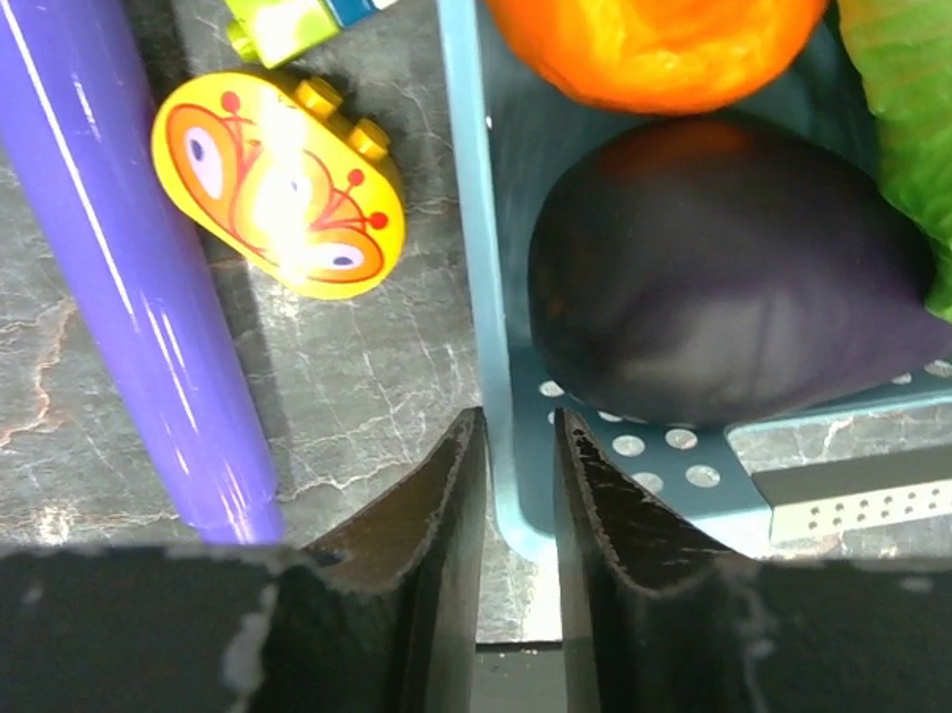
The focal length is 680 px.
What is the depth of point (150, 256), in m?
0.168
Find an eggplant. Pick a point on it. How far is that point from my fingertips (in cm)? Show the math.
Where the fingertips would meet: pixel (519, 423), depth ≈ 14.9 cm
Eggplant: pixel (733, 268), depth ≈ 14.8 cm
Forward = object depth - fingertip depth = 14.8 - 14.9 = -0.1 cm
Right of the fingertips ≈ 4.6 cm
Down from the fingertips ≈ -3.4 cm
Total distance = sqrt(forward^2 + right^2 + down^2) = sqrt((-0.1)^2 + 4.6^2 + (-3.4)^2) = 5.7 cm
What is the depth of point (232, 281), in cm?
20.4
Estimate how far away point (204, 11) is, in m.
0.174
